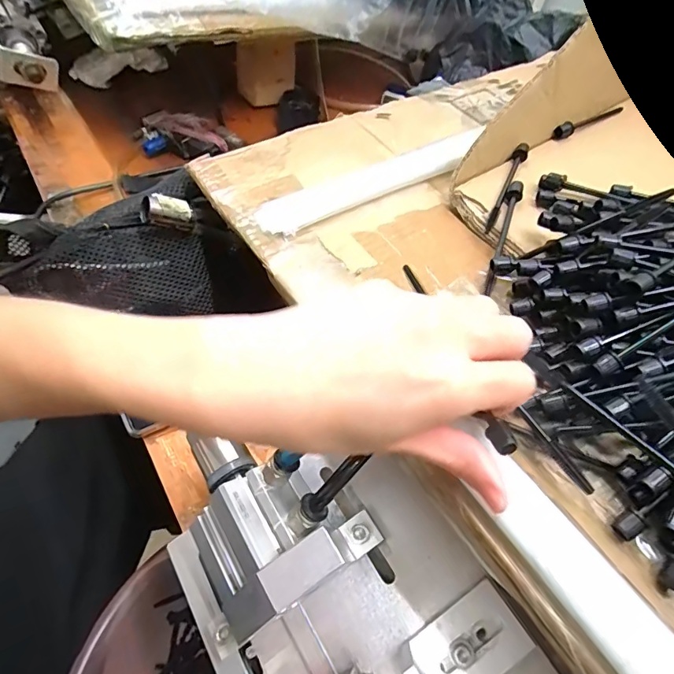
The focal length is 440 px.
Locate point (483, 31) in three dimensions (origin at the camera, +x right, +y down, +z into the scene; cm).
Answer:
(18.8, -39.3, 57.0)

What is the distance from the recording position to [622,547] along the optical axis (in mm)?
193

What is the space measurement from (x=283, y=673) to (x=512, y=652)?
0.124 m

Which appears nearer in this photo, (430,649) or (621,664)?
(621,664)

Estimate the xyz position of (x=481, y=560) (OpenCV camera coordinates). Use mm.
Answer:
(64, 99, 196)

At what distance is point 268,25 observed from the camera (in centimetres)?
50.0

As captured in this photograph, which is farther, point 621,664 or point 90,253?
point 90,253

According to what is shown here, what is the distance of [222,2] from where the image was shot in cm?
46.6

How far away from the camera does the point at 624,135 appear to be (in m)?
0.380

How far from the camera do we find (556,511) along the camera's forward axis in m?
0.192

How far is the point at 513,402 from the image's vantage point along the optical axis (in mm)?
172

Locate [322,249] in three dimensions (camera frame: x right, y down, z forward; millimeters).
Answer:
(-10, -59, 302)

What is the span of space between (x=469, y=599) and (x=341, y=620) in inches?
2.87

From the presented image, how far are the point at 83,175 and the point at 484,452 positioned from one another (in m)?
0.532

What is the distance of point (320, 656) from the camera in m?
0.244

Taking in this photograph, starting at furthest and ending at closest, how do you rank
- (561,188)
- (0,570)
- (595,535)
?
(0,570)
(561,188)
(595,535)

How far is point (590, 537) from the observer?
191mm

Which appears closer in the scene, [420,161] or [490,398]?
[490,398]

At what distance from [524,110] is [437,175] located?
7.7 centimetres

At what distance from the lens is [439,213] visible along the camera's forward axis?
0.327 m

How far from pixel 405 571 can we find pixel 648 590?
12.1 cm

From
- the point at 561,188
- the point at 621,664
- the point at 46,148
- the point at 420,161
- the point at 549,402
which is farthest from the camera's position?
the point at 46,148

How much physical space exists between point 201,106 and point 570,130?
544 millimetres
